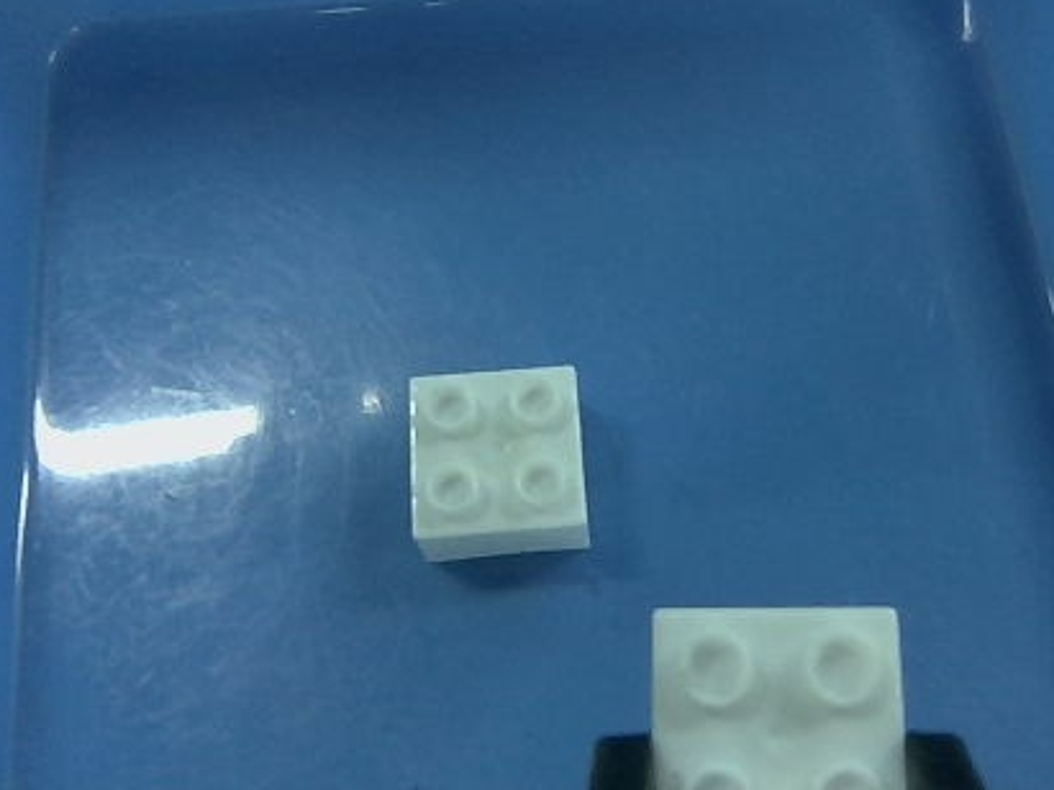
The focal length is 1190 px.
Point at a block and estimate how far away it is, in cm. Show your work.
Position in the image: (778, 727)
Edges: (652, 739), (903, 739)
Size in pixels = 903 - 652 = 251 px
Real size ≈ 3.2 cm
Depth = focal length · real size / size in pixels = 1190 · 3.2 / 251 = 15.2 cm
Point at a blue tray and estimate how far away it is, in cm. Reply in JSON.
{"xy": [773, 121], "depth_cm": 27.9}
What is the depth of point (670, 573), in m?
0.24
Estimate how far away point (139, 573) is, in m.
0.23
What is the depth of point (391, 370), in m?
0.25
